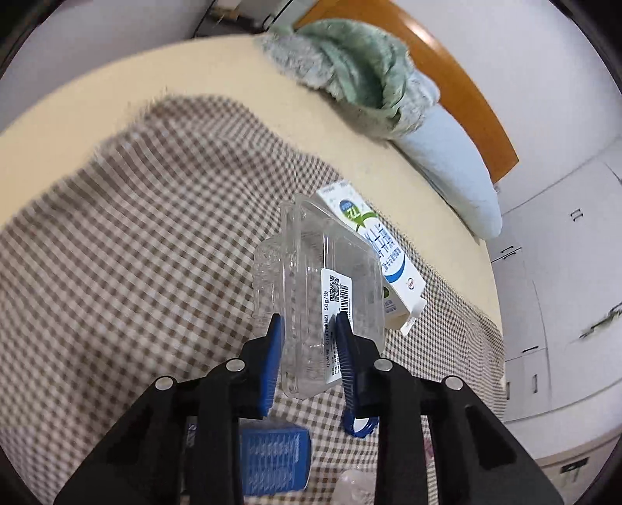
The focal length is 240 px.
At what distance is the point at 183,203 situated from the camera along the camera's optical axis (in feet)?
0.723

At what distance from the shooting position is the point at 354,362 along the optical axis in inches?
3.35

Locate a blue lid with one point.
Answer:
(360, 424)

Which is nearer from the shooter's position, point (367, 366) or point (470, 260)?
point (367, 366)

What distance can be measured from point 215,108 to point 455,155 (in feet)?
3.011

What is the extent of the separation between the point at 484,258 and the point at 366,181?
3.224ft

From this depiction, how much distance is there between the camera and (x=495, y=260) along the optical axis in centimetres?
144.8

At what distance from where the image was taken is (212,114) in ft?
0.842

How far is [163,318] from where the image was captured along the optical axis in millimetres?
173

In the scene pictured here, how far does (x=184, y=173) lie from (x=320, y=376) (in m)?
0.240

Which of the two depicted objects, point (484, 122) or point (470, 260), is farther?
point (484, 122)

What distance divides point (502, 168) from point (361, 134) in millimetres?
1390

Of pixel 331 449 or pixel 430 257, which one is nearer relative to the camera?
pixel 331 449

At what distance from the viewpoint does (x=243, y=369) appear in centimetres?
7.4

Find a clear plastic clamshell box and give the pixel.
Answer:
(311, 288)

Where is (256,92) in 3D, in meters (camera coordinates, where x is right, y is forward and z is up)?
(-0.109, 0.408, 0.356)

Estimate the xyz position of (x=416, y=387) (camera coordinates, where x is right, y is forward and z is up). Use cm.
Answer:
(3.5, 6.4, -4.1)

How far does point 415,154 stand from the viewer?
778 mm

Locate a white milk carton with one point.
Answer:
(383, 258)

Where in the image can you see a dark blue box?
(274,458)

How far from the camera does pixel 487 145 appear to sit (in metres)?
1.125
